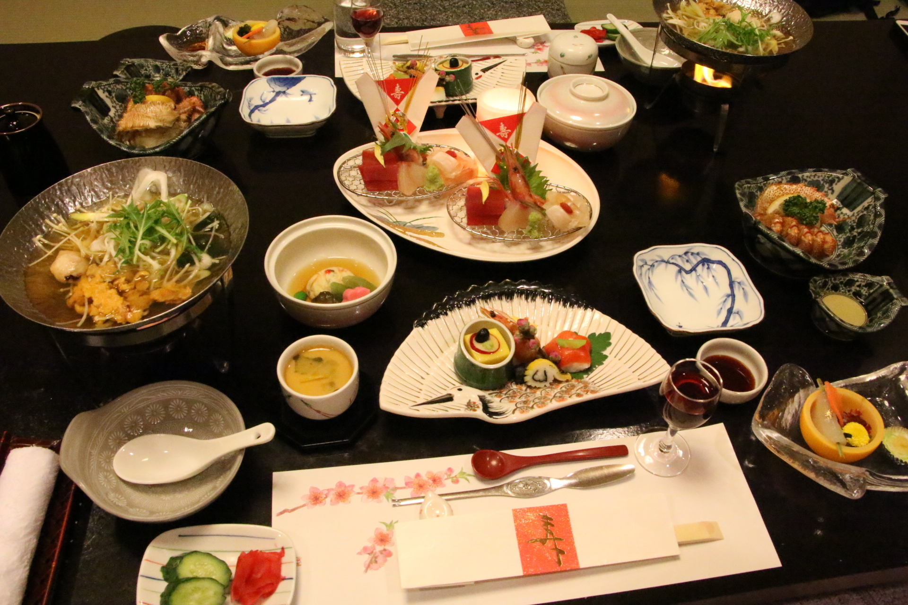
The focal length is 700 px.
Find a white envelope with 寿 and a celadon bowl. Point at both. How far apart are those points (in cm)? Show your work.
White envelope with 寿: pixel (534, 540), depth ≈ 51.5 cm
Celadon bowl: pixel (151, 420), depth ≈ 56.6 cm
Gap across the image ≈ 31.4 cm
Depth gap = 56.6 - 51.5 = 5.1 cm
Total distance = √(gap across the image² + depth gap²) = √(31.4² + 5.1²) = 31.8 cm
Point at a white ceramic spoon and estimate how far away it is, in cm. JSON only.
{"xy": [181, 453], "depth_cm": 53.7}
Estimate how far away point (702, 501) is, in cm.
56.0
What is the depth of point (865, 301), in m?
0.67
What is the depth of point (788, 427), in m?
0.60
